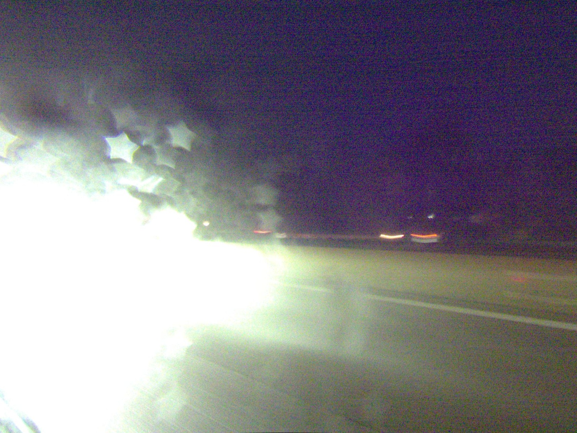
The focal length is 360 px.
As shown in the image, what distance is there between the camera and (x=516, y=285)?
597 centimetres

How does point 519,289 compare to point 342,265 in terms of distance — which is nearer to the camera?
point 519,289

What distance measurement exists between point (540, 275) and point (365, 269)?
3180 mm

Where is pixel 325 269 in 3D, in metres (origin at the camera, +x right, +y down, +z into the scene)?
(0.88, 1.22, 8.60)

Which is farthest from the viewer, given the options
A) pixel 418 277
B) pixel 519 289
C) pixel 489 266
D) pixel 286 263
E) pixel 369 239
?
pixel 369 239

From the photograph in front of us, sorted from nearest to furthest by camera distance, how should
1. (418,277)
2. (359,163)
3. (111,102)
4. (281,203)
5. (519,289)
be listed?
1. (111,102)
2. (519,289)
3. (418,277)
4. (281,203)
5. (359,163)

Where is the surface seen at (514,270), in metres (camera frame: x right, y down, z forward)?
(3.80, 0.88, 6.03)

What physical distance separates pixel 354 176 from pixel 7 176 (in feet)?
159

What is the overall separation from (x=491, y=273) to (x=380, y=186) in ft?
136

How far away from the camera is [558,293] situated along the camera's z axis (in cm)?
560

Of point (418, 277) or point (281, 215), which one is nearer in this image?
point (418, 277)

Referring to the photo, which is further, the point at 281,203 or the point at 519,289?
the point at 281,203

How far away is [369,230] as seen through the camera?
4873 centimetres

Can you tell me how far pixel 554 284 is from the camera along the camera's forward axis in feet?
18.5

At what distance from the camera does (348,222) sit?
5177 centimetres

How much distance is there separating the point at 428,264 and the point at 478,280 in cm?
91

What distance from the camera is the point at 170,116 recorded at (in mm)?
1559

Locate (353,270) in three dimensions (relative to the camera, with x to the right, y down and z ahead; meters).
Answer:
(1.47, 1.17, 8.08)

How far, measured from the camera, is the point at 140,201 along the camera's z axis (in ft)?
11.0

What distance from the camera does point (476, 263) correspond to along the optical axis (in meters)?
6.42

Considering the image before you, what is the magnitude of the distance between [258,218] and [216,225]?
132ft

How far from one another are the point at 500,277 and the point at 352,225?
4541 centimetres

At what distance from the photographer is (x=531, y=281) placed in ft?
19.1
